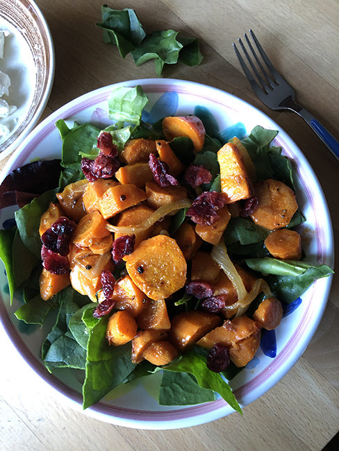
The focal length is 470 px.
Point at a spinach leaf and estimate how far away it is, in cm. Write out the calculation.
Location: (104, 365)
Opposite edges: (96, 402), (107, 316)
Size in pixels = √((107 - 96)² + (402 - 316)²) = 87 px
Actual size ≈ 5.7 cm
Depth = focal length × actual size / size in pixels = 470 × 5.7 / 87 = 30.8 cm
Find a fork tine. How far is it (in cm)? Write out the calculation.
Location: (247, 71)
Opposite edges: (233, 44), (257, 92)
Size in pixels = √((257 - 233)² + (92 - 44)²) = 54 px
Actual size ≈ 4.3 cm
Depth = focal length × actual size / size in pixels = 470 × 4.3 / 54 = 37.4 cm
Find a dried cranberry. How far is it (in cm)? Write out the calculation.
Location: (206, 207)
Opposite edges: (193, 221), (221, 193)
Size in pixels = √((221 - 193)² + (221 - 193)²) = 40 px
Actual size ≈ 2.6 cm
Depth = focal length × actual size / size in pixels = 470 × 2.6 / 40 = 30.6 cm
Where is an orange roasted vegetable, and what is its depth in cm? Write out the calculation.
Location: (158, 267)
Opposite edges: (149, 238), (167, 297)
Size in pixels = √((167 - 149)² + (297 - 238)²) = 62 px
Actual size ≈ 4.1 cm
Depth = focal length × actual size / size in pixels = 470 × 4.1 / 62 = 31.1 cm
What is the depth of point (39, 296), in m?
0.335
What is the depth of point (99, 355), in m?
0.311
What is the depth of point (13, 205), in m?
0.338
